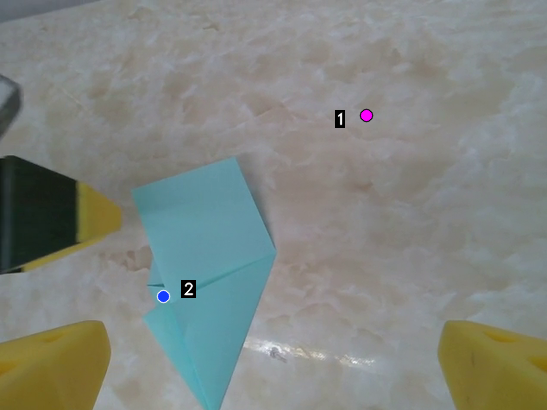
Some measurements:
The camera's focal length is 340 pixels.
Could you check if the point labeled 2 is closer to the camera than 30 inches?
yep
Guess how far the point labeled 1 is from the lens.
~12.5 inches
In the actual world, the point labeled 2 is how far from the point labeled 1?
~9.8 inches
